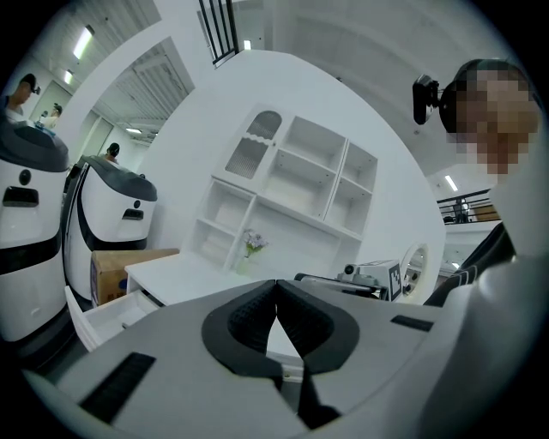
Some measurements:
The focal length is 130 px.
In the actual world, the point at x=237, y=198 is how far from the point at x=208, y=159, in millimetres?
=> 463 millimetres
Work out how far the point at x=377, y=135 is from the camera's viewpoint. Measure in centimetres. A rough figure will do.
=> 108 centimetres
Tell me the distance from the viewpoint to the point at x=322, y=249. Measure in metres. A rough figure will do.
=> 0.95 metres
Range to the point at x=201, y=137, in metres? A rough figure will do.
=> 1.02 metres
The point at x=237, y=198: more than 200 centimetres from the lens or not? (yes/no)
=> no
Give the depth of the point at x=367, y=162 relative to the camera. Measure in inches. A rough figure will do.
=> 34 inches
